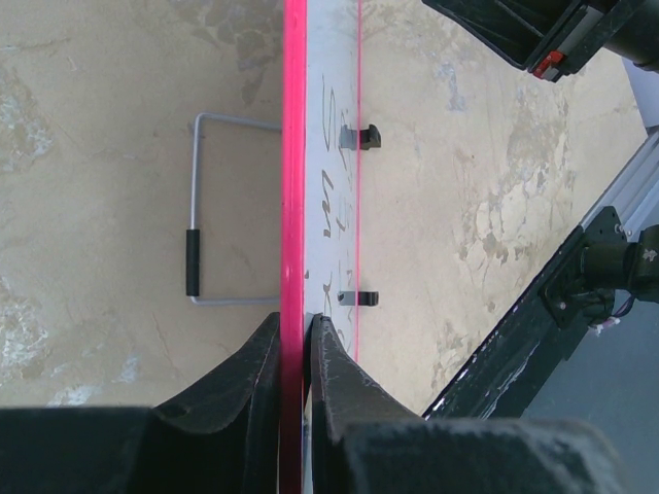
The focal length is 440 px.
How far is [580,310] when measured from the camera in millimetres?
608

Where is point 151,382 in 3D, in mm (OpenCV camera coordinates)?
(-138, 105, 338)

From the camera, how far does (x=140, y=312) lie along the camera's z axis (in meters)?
0.334

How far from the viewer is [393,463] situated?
0.105ft

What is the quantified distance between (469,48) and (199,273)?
39.6 centimetres

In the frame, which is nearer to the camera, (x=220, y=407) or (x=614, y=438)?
(x=220, y=407)

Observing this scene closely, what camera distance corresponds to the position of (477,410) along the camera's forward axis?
20.20 inches

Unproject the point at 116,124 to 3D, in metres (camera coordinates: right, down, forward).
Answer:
(-0.158, -0.091, 0.325)

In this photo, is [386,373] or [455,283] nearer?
[386,373]

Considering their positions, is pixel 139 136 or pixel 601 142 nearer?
pixel 139 136

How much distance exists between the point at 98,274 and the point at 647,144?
0.805 meters

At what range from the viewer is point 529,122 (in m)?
0.568

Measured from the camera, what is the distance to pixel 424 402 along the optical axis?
48.1cm

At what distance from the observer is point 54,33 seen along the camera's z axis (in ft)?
0.999

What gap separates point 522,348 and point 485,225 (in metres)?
0.165

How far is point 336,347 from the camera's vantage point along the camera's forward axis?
0.112 metres

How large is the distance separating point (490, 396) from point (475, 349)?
0.062m

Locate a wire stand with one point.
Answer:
(195, 220)
